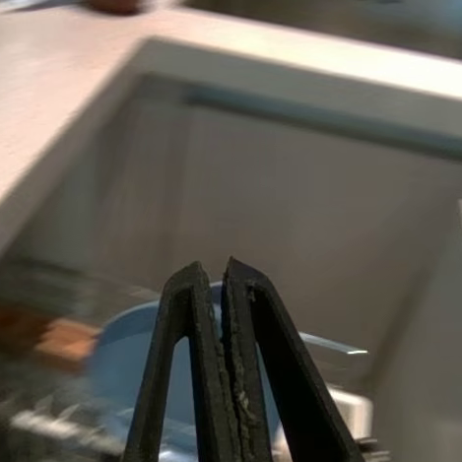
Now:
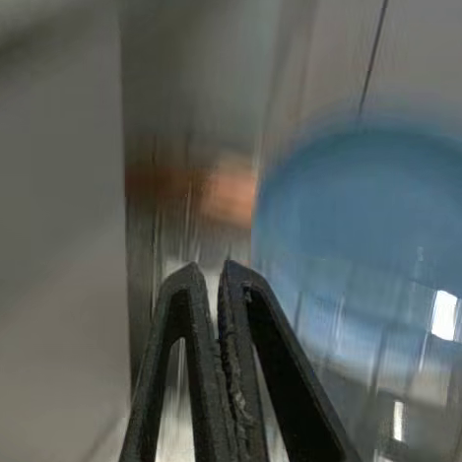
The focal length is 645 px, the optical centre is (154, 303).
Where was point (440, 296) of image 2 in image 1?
hidden
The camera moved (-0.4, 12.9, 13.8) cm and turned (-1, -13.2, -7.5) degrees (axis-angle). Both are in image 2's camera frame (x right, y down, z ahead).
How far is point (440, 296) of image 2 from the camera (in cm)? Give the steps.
Match in image 1: hidden, so can't triangulate
Depth by eye ≈ 50.3 cm
